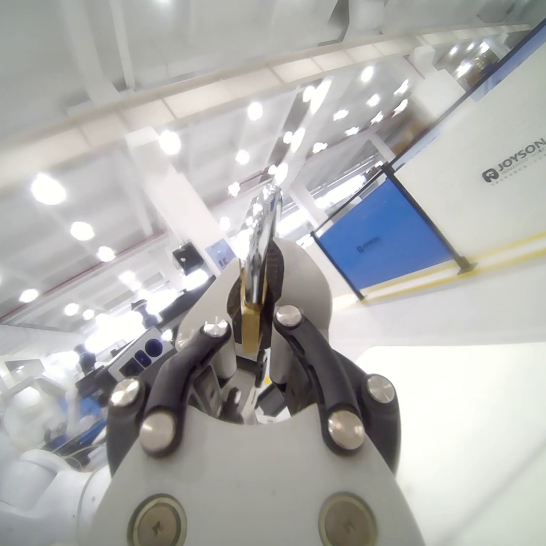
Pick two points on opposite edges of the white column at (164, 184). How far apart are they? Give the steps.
Real span ≈ 170.7 cm
Endpoints: (129, 135), (211, 250)
Span in pixels = √((211 − 129)² + (250 − 135)²) = 141 px
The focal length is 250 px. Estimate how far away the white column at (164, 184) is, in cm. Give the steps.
Depth = focal length × real span ÷ span in pixels = 250 × 170.7 ÷ 141 = 302.7 cm
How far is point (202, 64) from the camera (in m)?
3.52
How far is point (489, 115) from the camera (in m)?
1.45
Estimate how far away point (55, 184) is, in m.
3.29
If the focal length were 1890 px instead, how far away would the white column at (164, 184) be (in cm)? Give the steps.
Depth = focal length × real span ÷ span in pixels = 1890 × 170.7 ÷ 141 = 2288.1 cm
